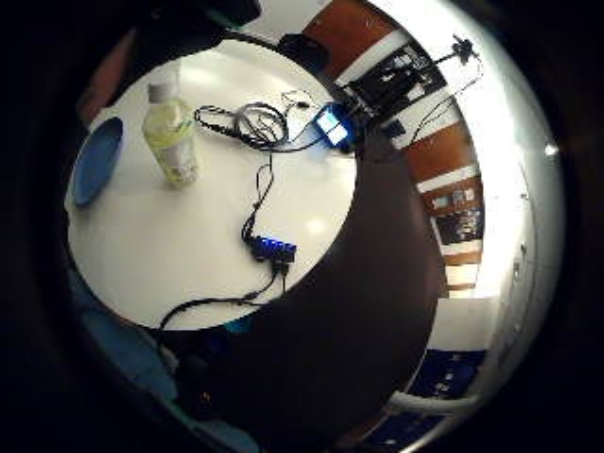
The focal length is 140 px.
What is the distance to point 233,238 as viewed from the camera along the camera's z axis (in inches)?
10.14

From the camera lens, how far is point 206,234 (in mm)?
233

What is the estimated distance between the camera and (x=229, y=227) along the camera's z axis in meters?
0.26

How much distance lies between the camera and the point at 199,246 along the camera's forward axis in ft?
0.72

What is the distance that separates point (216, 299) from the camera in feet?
0.67

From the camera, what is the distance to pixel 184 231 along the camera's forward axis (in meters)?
0.21

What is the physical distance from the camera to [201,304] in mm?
196

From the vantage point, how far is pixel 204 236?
230 millimetres

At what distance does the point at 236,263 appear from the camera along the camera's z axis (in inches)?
9.88
